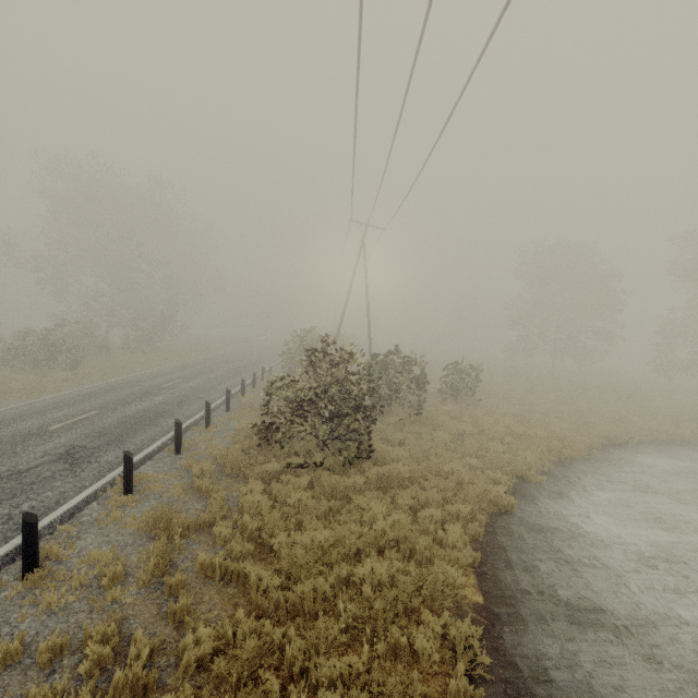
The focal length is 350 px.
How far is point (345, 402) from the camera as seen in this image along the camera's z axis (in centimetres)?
992

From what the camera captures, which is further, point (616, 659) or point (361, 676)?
point (616, 659)

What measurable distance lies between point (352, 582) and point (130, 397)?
46.3 feet

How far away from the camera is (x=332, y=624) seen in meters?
4.73

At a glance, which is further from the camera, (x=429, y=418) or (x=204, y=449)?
(x=429, y=418)

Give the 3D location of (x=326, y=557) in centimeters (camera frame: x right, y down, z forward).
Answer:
(-38, 357, 596)

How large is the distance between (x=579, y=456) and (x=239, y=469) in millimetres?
11855

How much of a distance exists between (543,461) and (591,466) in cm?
181

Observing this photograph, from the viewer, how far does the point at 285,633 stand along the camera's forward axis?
481 centimetres

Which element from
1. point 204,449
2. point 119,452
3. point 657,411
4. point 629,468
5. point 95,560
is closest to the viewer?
point 95,560

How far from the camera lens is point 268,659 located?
420 centimetres

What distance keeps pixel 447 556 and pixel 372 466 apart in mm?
3736

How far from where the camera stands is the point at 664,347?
1146 inches

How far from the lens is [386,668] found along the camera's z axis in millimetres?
4094

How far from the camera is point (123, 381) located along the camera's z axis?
1966cm

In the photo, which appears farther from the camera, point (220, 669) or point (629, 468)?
point (629, 468)

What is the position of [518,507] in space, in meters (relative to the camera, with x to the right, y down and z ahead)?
(4.38, 4.10, 9.01)

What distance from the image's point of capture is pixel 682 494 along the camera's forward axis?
1064cm

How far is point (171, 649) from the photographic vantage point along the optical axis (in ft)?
14.6

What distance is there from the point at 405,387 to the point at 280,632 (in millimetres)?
18294

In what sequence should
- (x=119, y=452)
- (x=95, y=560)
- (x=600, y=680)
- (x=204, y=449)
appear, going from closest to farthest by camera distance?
(x=600, y=680) → (x=95, y=560) → (x=119, y=452) → (x=204, y=449)
